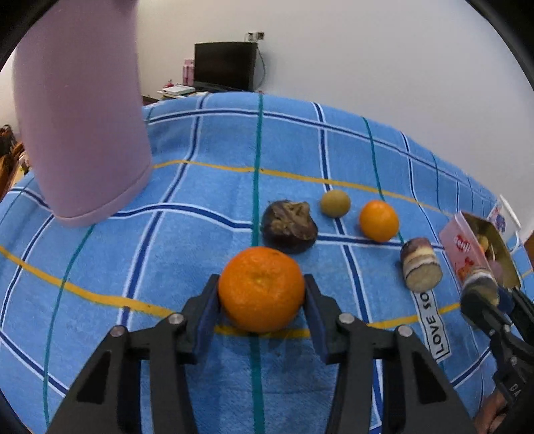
If a horizontal line sweeps down the photo from its top edge, which would it touch first, the large orange at pixel (262, 289) or the greenish fruit at pixel (335, 203)?

the greenish fruit

If the rule is 'grab the large orange at pixel (262, 289) unless it is closer to the camera than the dark fruit at pixel (289, 225)', should the large orange at pixel (262, 289) be grabbed?

no

If the camera fired its flash, would the dark fruit at pixel (289, 225) catch less of that light than the large orange at pixel (262, 289)?

yes

